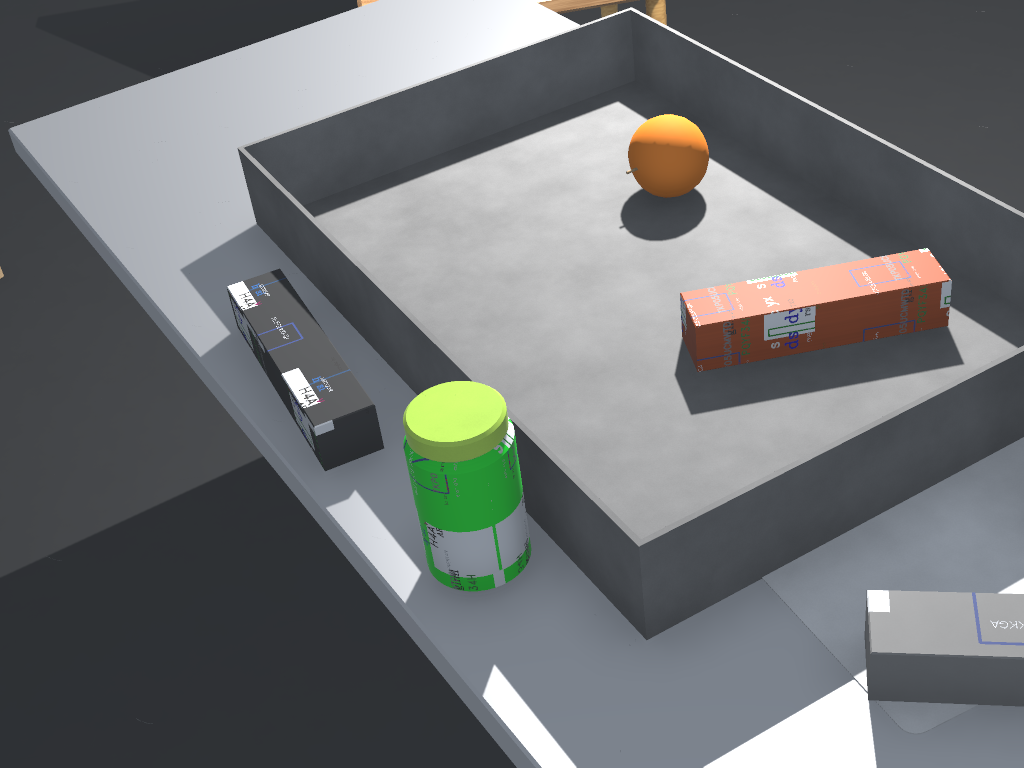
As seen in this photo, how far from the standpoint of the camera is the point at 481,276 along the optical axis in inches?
45.77

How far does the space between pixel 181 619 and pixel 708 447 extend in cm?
99.7

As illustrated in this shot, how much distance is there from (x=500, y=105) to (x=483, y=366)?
36.6 centimetres

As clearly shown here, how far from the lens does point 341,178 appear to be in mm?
1292

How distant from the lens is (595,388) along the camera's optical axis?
1031mm

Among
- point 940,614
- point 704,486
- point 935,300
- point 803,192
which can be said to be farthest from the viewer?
point 803,192

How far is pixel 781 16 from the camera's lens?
2.939 metres

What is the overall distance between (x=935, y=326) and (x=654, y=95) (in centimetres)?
44.1

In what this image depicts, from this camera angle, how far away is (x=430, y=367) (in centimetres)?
100.0

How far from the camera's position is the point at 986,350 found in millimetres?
1016

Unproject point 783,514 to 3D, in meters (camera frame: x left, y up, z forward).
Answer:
(-0.158, -0.076, 0.851)

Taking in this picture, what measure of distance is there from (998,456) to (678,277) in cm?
29.8

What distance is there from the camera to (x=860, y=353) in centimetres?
102.9

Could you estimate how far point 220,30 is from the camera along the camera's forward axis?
320.6 cm

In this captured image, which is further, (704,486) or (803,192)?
(803,192)

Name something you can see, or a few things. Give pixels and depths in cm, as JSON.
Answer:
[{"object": "box", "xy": [306, 370], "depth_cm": 102.5}]

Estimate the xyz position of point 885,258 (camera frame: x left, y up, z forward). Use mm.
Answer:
(-268, 90, 1048)

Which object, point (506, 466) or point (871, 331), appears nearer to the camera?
point (506, 466)
